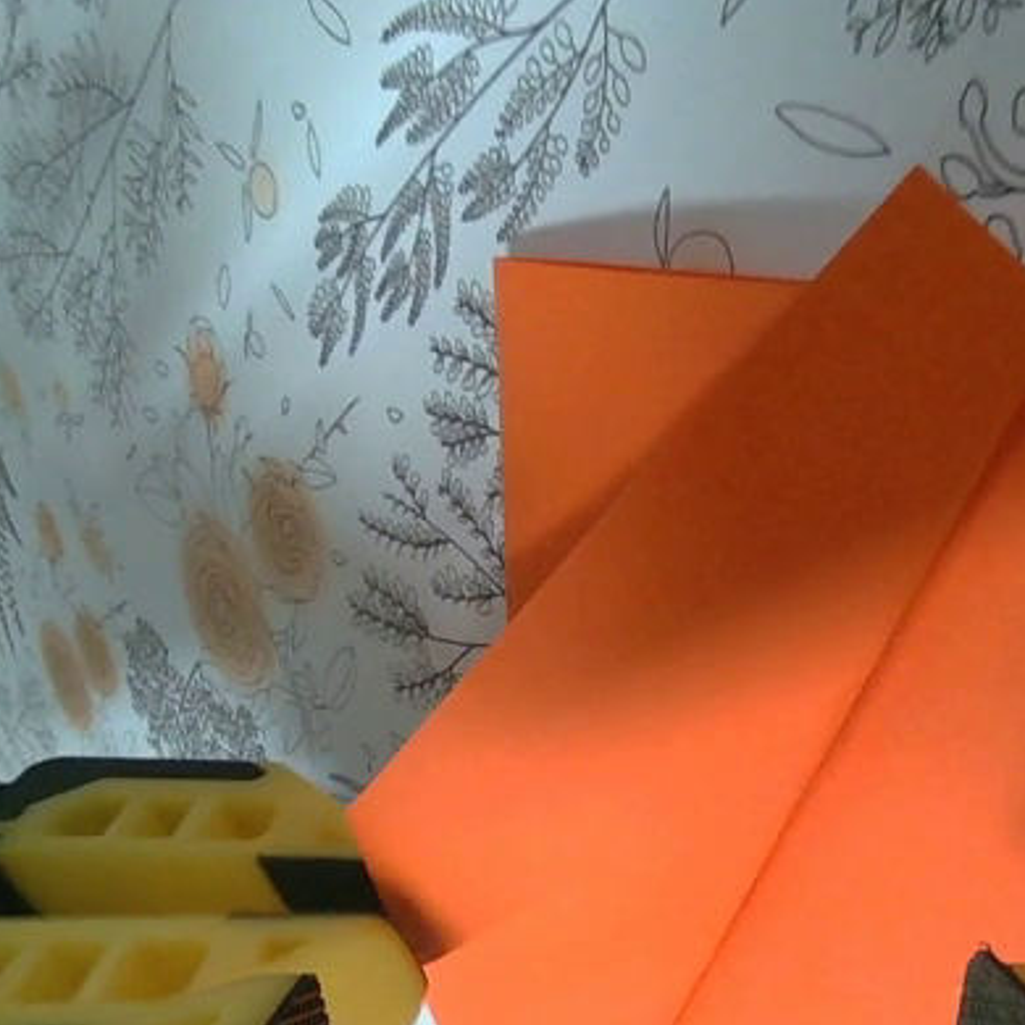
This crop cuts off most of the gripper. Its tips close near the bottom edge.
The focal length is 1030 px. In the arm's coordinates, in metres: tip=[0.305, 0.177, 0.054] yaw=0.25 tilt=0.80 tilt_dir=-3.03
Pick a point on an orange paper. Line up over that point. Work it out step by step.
Orange paper: at (873, 692)
Where the gripper would land: (886, 848)
Gap right in the picture ~ -0.002 m
Gap up in the picture ~ 0.019 m
Picture right, in the arm's axes = (cos(yaw), sin(yaw)) = (cos(0.25), sin(0.25)) = (0.969, 0.247)
Picture up, in the arm's axes = (-sin(yaw), cos(yaw)) = (-0.247, 0.969)
Move = gap right * picture right + gap up * picture up = -0.002 * (0.969, 0.247) + 0.019 * (-0.247, 0.969) = (-0.007, 0.018) m
Target = tip + move = (0.305, 0.177) + (-0.007, 0.018) = (0.298, 0.195) m
Distance to move = sqrt((-0.007)**2 + 0.018**2) = 0.019 m
Lined up to begin with (within 0.02 m)? 0.019 < 0.02, so yes
